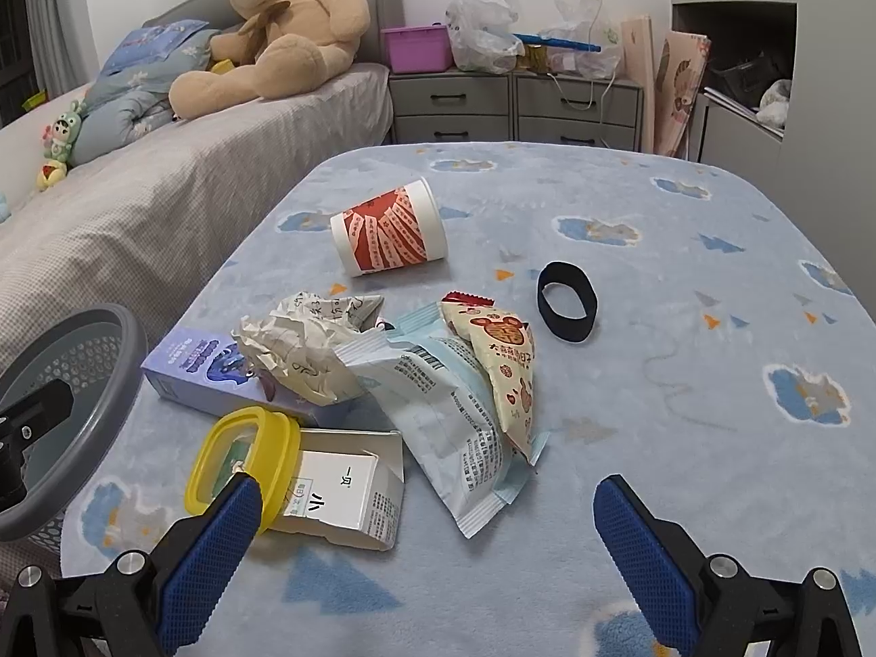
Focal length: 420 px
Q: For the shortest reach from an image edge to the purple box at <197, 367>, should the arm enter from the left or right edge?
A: Left.
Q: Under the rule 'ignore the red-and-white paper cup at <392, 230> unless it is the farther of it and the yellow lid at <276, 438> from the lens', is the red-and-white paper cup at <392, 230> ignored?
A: No.
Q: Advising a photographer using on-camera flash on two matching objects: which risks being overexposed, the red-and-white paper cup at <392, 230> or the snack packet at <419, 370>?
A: The snack packet.
